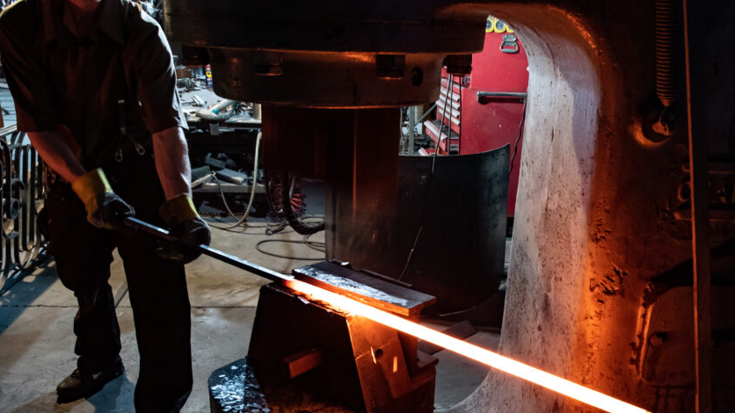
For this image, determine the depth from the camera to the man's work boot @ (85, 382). Somewhere near 3.39 meters.
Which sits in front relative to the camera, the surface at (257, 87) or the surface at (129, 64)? That's the surface at (257, 87).
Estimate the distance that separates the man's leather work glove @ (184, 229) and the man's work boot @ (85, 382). About 1.05 meters, straight-line.
